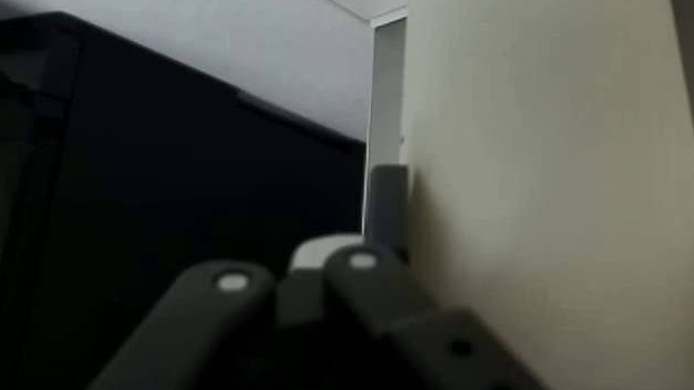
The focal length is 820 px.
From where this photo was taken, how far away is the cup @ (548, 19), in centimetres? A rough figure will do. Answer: About 16 centimetres from the camera.
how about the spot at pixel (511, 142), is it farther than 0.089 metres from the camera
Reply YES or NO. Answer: YES.
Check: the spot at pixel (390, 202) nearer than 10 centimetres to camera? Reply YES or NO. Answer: NO.
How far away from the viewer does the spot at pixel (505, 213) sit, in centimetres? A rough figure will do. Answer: The camera is 14 centimetres from the spot at pixel (505, 213).
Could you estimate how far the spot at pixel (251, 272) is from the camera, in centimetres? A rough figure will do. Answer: 12 centimetres, roughly.
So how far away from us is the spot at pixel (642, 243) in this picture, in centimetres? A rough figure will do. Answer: 14 centimetres or so.
